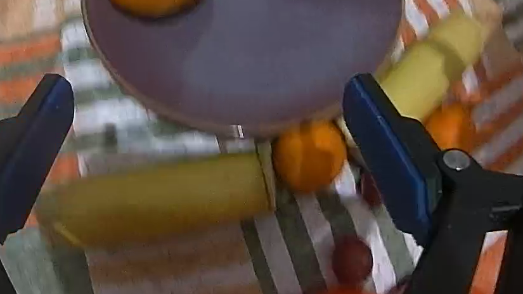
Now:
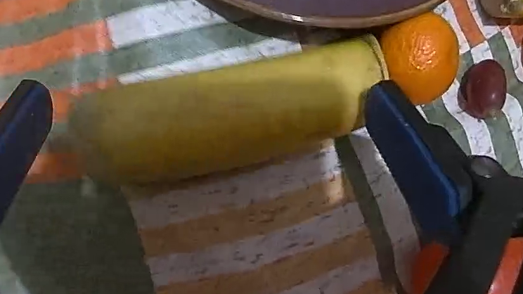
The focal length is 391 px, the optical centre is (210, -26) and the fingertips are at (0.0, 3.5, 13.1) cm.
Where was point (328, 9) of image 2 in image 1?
[244, 117]
